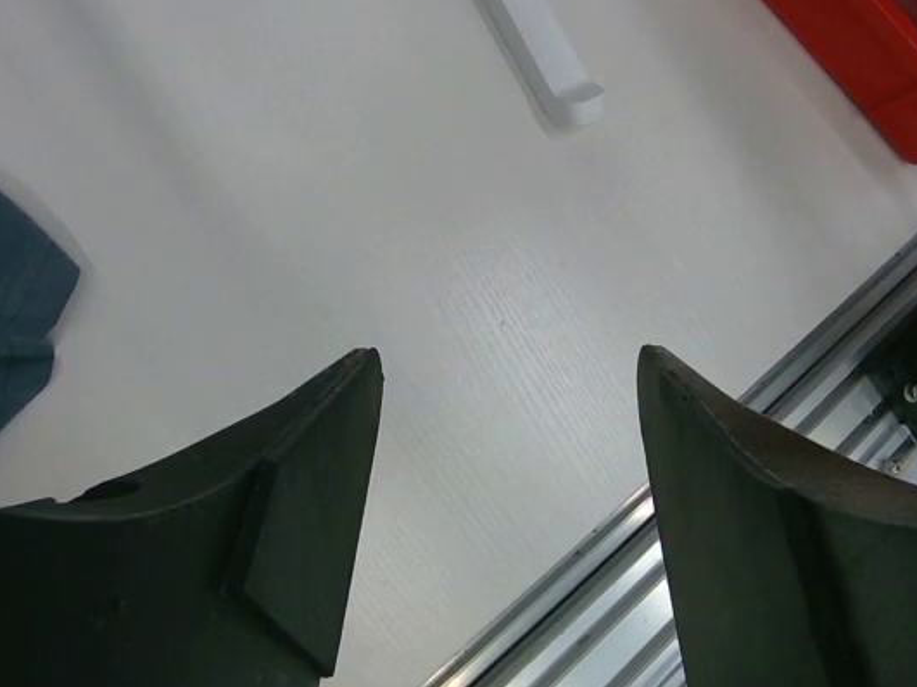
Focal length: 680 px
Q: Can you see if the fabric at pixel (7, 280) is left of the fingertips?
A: yes
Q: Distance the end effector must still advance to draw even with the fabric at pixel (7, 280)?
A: 107 mm
